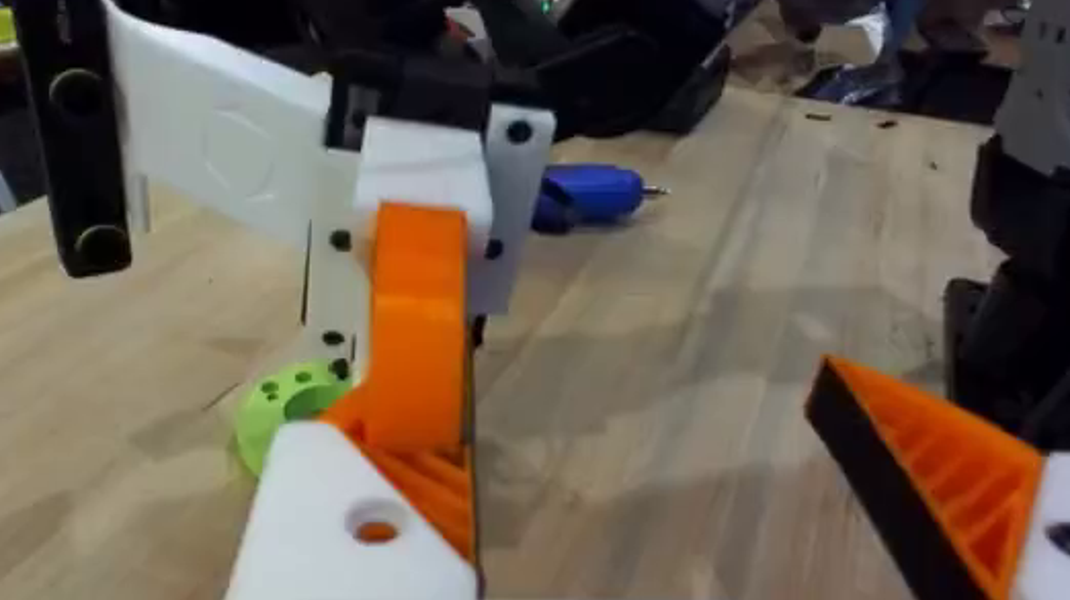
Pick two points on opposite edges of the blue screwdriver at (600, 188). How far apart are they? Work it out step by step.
Actual size ≈ 4.7 cm
Endpoints: (600, 164), (600, 224)
Size in the image = 224 − 164 = 60 px
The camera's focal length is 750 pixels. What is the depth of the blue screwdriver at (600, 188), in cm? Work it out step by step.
Depth = focal length × actual size ÷ size in the image = 750 × 4.7 ÷ 60 = 58.8 cm
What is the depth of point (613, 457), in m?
0.40
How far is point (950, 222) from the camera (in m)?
0.64
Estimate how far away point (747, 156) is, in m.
0.74
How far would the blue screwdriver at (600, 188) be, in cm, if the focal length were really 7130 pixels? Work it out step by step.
Depth = focal length × actual size ÷ size in the image = 7130 × 4.7 ÷ 60 = 558.5 cm
